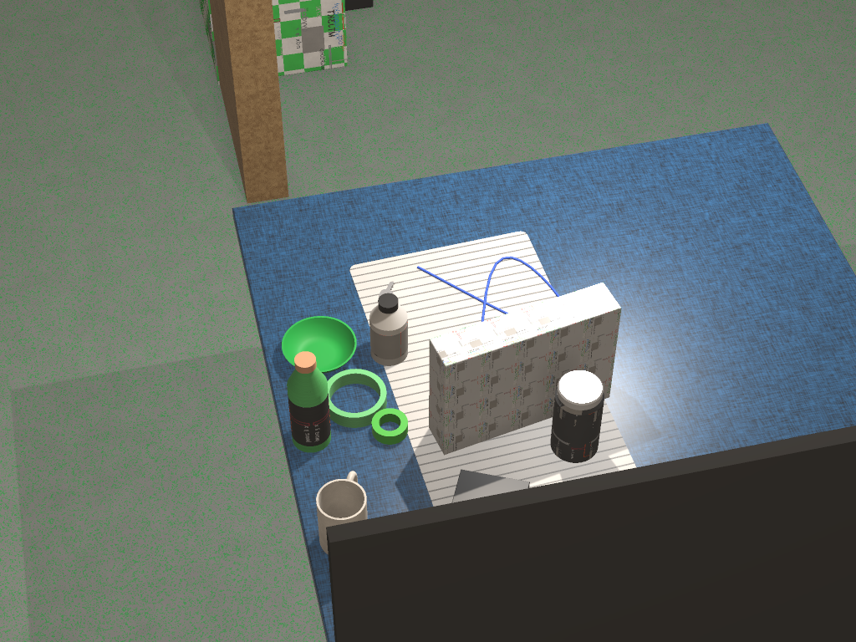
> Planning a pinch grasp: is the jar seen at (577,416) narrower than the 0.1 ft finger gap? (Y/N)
N
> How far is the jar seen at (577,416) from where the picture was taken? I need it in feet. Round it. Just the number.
7
